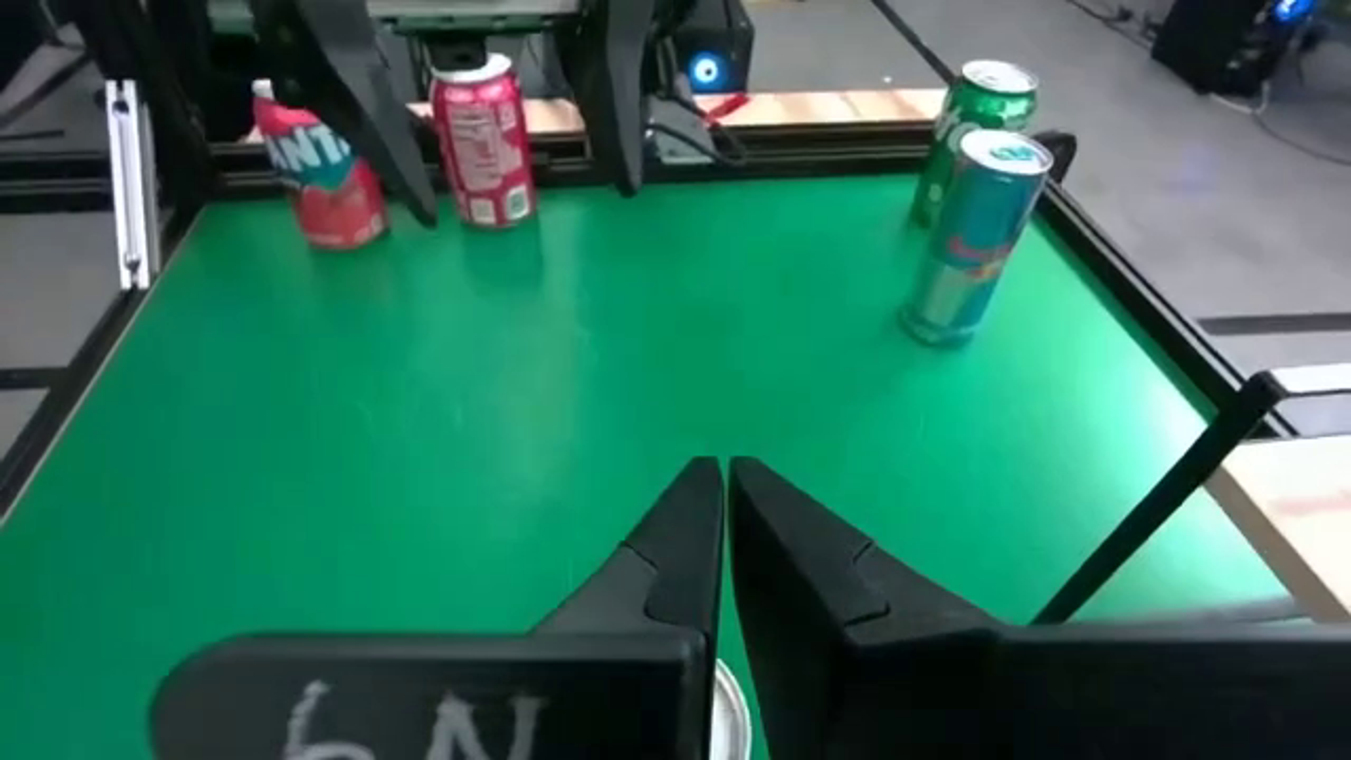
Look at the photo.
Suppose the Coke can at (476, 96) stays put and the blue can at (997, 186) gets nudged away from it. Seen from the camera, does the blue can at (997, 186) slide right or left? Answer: right
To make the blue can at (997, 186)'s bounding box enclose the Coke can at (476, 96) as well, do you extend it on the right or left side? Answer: left
